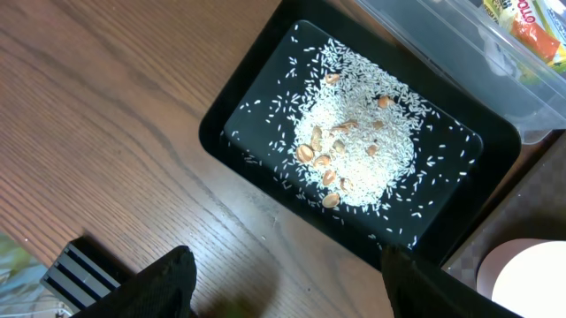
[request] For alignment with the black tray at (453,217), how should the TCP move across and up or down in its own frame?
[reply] right by 0.174 m; down by 0.111 m
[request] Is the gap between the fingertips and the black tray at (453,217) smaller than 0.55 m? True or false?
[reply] true
